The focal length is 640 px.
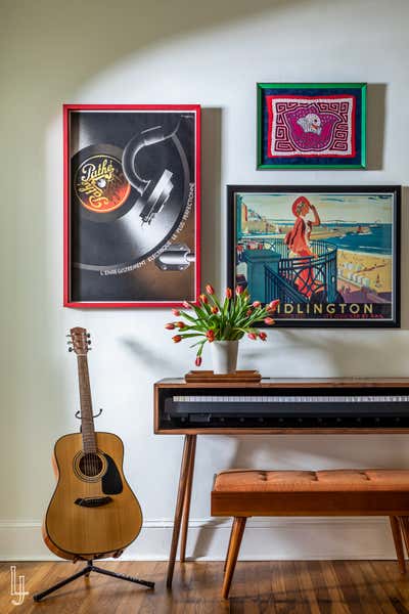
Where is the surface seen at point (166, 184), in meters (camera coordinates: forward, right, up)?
(3.00, -0.18, 0.58)

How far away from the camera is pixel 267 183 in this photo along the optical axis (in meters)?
3.01

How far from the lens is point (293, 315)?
9.80 ft

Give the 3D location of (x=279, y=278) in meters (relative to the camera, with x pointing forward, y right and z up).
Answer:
(2.99, 0.35, 0.13)

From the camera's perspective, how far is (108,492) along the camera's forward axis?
2.58 metres

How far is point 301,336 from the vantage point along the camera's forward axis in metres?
3.00

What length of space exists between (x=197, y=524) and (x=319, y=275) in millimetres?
1292

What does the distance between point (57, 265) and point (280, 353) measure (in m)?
1.13

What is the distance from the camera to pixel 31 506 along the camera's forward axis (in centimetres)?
298

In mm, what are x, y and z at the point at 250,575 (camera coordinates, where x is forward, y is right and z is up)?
(2732, 195, -1152)

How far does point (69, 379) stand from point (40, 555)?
82 cm

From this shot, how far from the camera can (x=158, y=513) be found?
2.99m

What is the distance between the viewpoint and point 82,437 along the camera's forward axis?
8.72 ft

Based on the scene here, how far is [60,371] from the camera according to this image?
119 inches

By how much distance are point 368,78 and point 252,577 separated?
232 centimetres

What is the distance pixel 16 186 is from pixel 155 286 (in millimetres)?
811

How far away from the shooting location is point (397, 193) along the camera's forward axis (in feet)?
9.76

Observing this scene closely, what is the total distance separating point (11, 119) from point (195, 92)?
880 millimetres
